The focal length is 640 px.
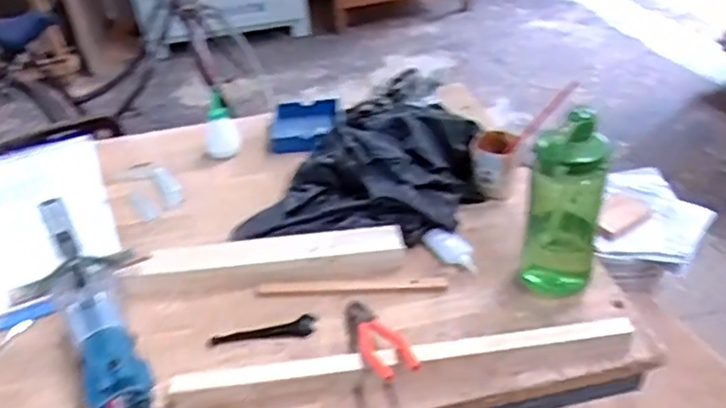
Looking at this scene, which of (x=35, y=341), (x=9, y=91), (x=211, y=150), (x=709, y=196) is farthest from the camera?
(x=709, y=196)

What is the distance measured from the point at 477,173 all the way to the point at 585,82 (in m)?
1.823

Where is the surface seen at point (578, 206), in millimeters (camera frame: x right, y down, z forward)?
(306, 3, 914)

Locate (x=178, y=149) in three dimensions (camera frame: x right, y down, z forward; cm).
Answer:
(-36.0, -10.6, 125.0)

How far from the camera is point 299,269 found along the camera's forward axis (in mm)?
964

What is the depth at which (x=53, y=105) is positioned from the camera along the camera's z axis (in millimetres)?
2170

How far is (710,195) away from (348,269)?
1938 millimetres

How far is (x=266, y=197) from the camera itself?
3.631 ft

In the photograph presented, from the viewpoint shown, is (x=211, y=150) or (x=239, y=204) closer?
(x=239, y=204)

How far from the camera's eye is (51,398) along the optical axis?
82.6cm

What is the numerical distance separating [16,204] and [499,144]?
852mm

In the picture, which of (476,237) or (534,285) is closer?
(534,285)

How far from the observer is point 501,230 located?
106.7cm

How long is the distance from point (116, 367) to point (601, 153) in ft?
2.162

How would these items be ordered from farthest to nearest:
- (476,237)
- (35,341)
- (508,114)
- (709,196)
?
1. (508,114)
2. (709,196)
3. (476,237)
4. (35,341)

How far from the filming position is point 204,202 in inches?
44.40

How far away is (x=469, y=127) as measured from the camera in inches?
45.56

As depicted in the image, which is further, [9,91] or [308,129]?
[9,91]

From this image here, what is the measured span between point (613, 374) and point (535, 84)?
216.7cm

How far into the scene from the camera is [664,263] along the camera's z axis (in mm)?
1437

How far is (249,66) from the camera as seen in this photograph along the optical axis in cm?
260.7

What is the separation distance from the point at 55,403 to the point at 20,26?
5.218 ft

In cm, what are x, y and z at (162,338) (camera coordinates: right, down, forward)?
(-28.1, 18.8, 89.8)
